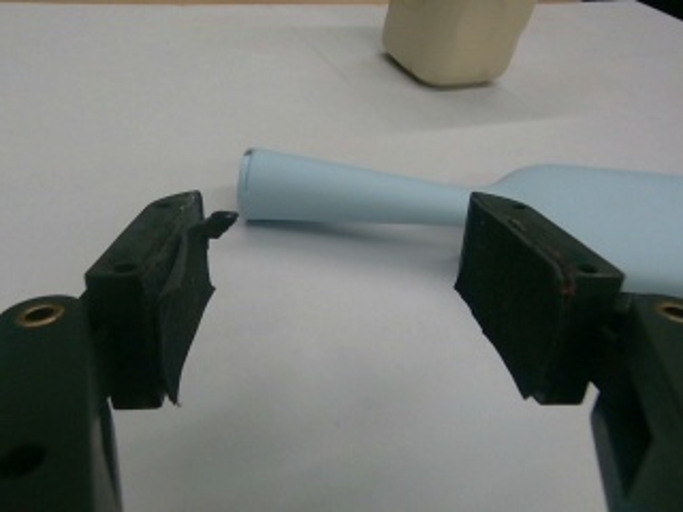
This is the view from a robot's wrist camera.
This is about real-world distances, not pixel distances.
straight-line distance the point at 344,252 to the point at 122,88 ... 18 cm
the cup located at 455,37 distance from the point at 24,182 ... 27 cm
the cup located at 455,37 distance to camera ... 31 cm
